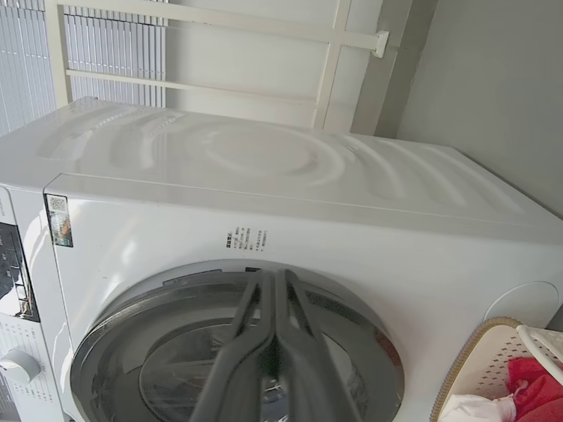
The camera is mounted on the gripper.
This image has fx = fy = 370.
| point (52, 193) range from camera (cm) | 41.5 |
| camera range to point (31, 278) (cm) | 45.8 |
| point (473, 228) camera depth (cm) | 49.5 |
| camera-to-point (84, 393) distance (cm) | 49.4 |
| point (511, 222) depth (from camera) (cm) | 53.2 |
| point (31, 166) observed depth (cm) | 45.8 |
